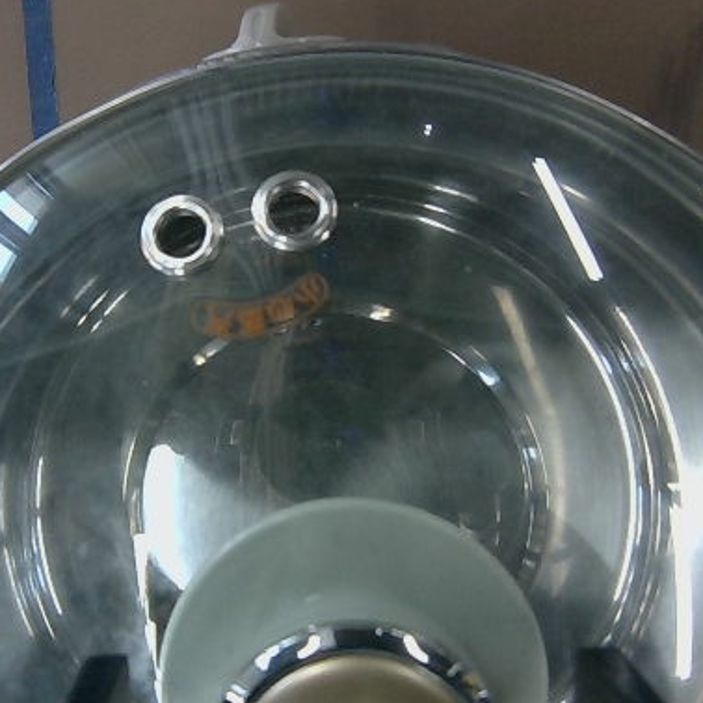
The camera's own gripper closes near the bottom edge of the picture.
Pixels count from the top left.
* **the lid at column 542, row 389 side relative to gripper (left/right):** Right.
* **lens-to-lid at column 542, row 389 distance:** 0.258 m.
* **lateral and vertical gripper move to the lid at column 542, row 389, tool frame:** 0.065 m to the right; 0.041 m up.
